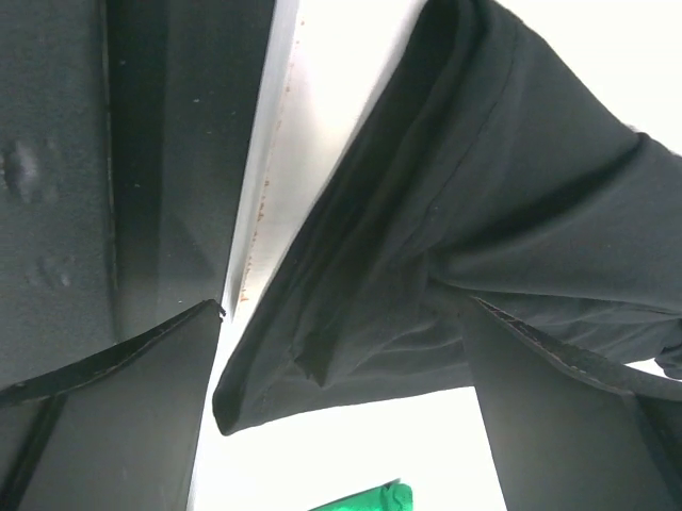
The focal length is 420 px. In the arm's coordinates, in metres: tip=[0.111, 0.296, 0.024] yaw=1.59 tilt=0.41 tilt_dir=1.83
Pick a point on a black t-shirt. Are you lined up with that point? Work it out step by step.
Black t-shirt: at (488, 181)
Where the gripper would land: (338, 310)
Gap right in the picture ≈ 0.056 m
Gap up in the picture ≈ 0.039 m
Picture right, in the arm's axes = (cos(yaw), sin(yaw)) = (cos(1.59), sin(1.59)) = (-0.019, 1.000)
Picture up, in the arm's axes = (-sin(yaw), cos(yaw)) = (-1.000, -0.019)
Move = gap right × picture right + gap up × picture up = 0.056 × (-0.019, 1.000) + 0.039 × (-1.000, -0.019) = (-0.040, 0.055) m
New position = tip + move = (0.111, 0.296) + (-0.040, 0.055) = (0.071, 0.351) m
Length of the move = √((-0.040)² + 0.055²) = 0.068 m
Lined up (within 0.02 m)? 0.068 ≥ 0.02, so no
